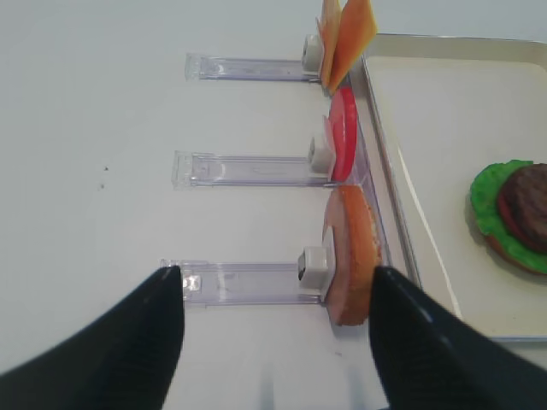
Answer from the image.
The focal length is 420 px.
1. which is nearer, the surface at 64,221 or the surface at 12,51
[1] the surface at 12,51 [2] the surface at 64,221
2
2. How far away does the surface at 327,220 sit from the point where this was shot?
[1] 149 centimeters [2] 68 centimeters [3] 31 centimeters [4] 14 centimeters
3
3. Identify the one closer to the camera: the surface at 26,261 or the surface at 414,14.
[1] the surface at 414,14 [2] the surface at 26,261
2
